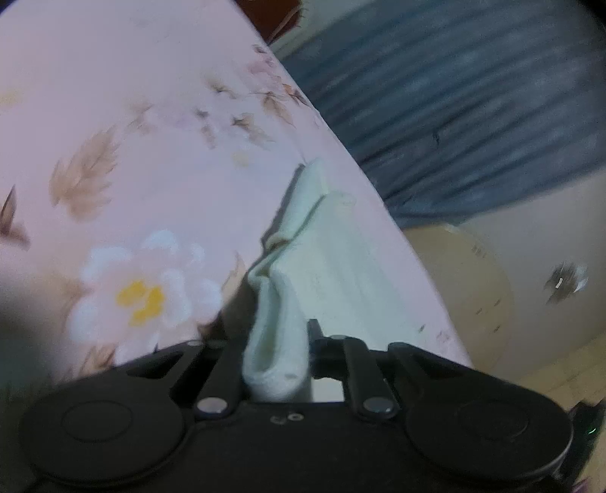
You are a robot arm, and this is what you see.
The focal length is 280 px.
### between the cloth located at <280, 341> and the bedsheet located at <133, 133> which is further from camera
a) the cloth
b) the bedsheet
b)

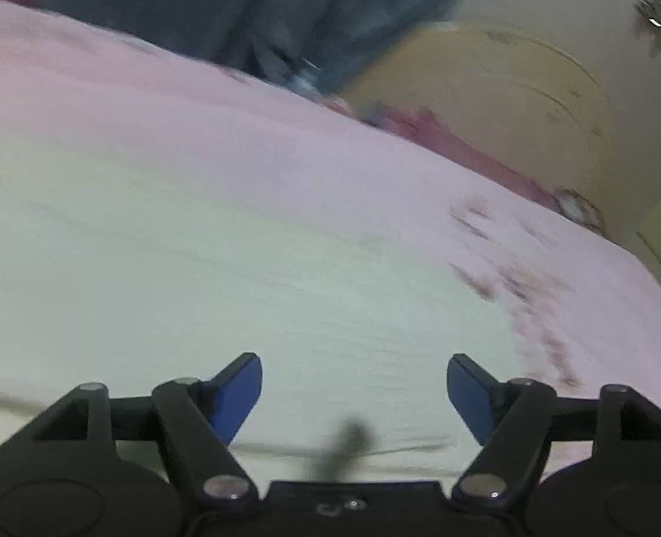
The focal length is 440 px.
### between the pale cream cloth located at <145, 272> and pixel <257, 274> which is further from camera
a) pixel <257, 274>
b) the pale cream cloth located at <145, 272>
a)

